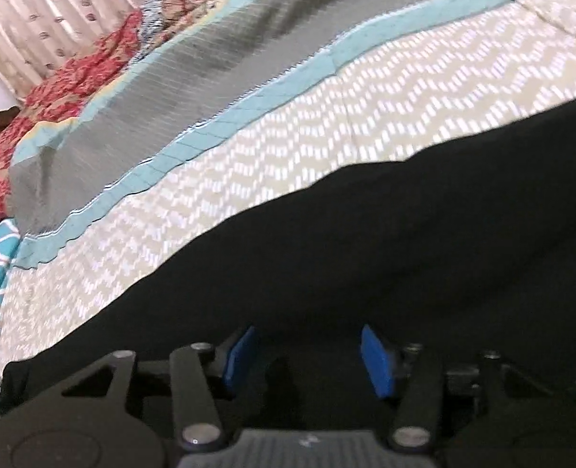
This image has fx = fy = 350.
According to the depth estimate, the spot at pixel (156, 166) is 19.8 in from the camera.
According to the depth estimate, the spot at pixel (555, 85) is 7.4 in from the camera.
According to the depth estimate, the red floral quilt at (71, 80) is 36.4 in from the camera.
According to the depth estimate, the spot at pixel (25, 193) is 29.8 in from the camera.
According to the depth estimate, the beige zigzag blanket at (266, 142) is 14.1 in from the camera.
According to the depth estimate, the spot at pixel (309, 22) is 19.3 in from the camera.
